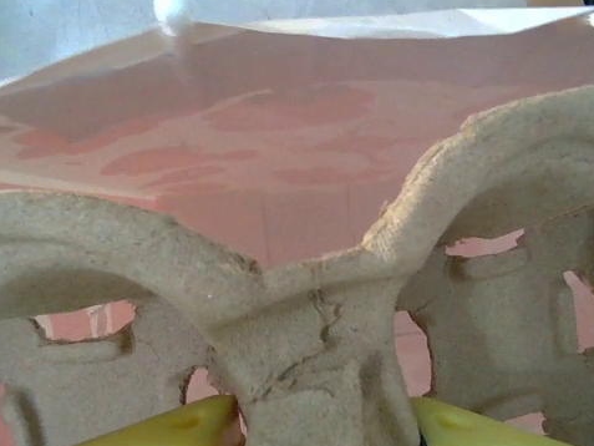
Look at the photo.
depth from camera for the brown cardboard cup carrier at (330, 348)
Around 67 millimeters

How far off is pixel (273, 380) from whoever took this picture?
Around 65 millimeters

how far away is pixel (420, 401) from the brown cardboard cup carrier at (330, 348)
Around 27 millimeters

Quick one: depth of pixel (429, 202)?
Around 65 millimeters

How much greater is the camera distance to pixel (557, 1) than to pixel (96, 247)?
Around 264 millimeters

